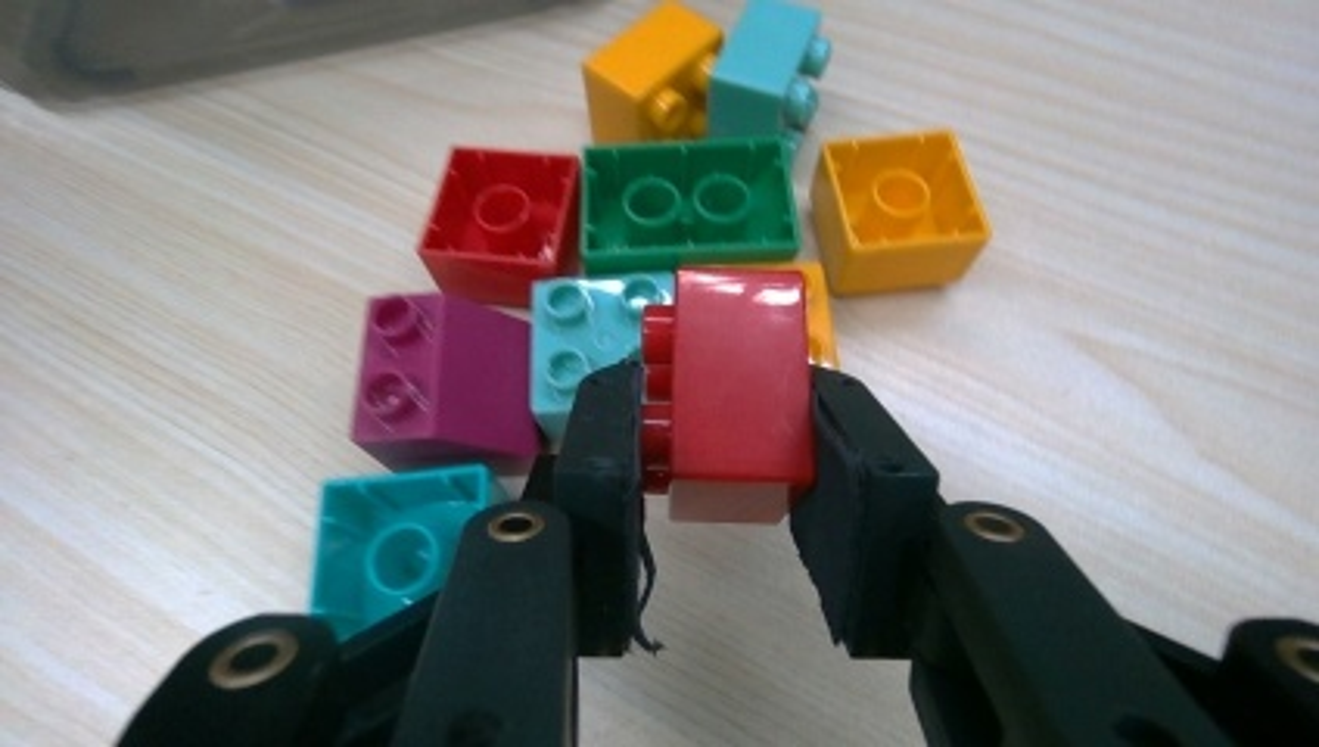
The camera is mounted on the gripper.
[request] Report the depth value at the magenta brick at (443, 409).
[reply] around 0.128 meters
[request] i wonder if the magenta brick at (443, 409) is wider than 0.01 meters
[reply] yes
